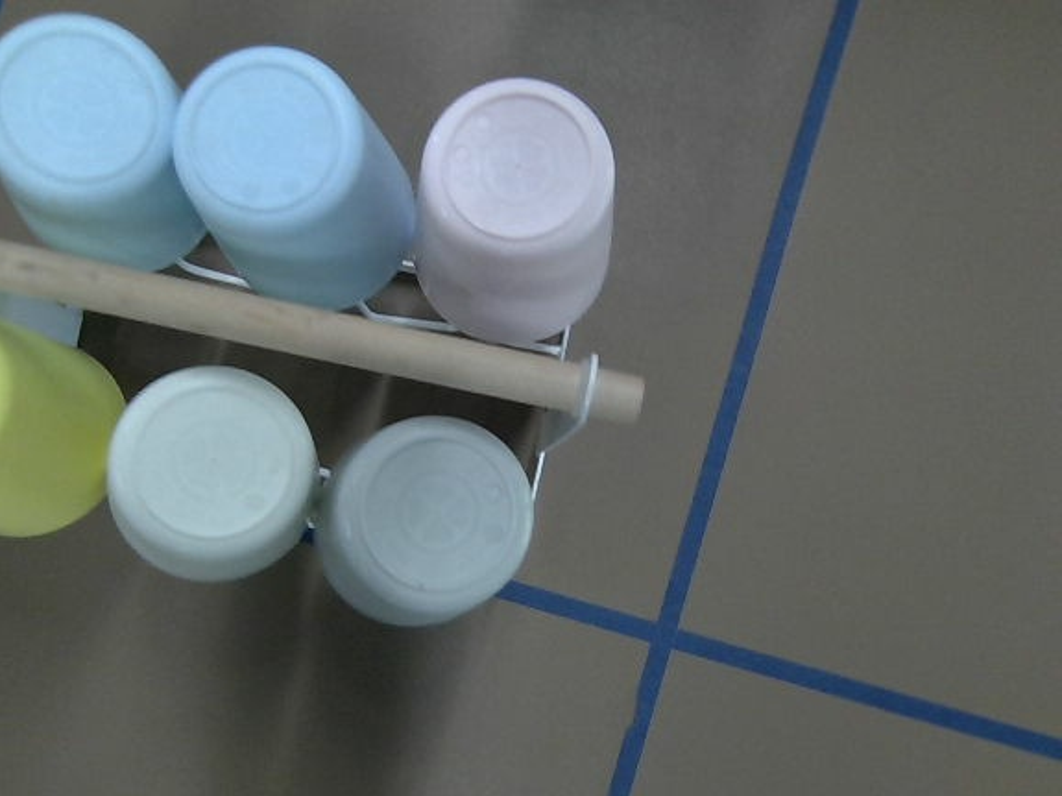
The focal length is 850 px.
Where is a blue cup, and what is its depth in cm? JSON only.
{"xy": [292, 176], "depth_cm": 24.6}
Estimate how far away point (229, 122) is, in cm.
24.5
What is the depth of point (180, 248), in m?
0.292
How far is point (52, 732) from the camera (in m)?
0.393
